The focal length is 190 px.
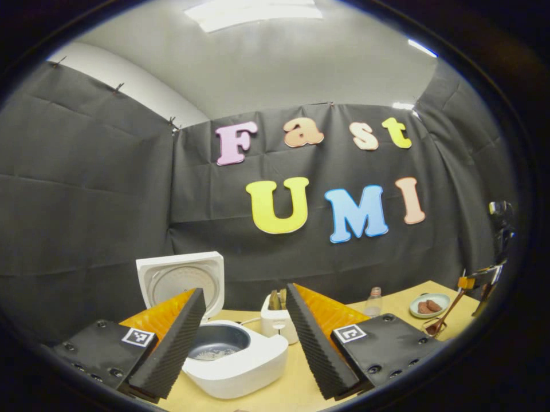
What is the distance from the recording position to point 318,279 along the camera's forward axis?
2.926ft

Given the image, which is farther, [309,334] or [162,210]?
[162,210]

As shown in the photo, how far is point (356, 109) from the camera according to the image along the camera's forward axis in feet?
3.581

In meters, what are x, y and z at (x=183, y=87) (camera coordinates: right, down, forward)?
(-1.238, -2.012, 1.898)

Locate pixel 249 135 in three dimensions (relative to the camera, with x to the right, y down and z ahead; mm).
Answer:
(-153, -528, 1109)

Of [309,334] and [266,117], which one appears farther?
[266,117]

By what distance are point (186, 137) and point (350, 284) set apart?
156.7 cm

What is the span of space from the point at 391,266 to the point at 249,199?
3.078ft

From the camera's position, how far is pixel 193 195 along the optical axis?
40.99 inches

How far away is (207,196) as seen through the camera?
1031mm

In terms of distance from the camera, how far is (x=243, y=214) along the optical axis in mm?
986

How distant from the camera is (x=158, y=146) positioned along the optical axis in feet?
3.325

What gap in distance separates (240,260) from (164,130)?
1186 mm

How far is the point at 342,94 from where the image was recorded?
224.0 cm

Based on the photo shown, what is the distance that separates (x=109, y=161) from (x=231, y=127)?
826mm

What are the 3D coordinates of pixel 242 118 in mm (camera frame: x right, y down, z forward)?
(-208, -713, 1158)

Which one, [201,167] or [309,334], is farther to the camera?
[201,167]

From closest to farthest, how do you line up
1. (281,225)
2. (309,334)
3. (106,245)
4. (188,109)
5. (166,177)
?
(309,334) → (106,245) → (281,225) → (166,177) → (188,109)

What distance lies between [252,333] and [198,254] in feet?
0.959

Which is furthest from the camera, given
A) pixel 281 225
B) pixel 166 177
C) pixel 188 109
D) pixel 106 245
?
pixel 188 109

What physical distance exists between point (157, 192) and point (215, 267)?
2.704 ft

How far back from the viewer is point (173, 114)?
1923mm

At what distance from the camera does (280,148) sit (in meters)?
1.066
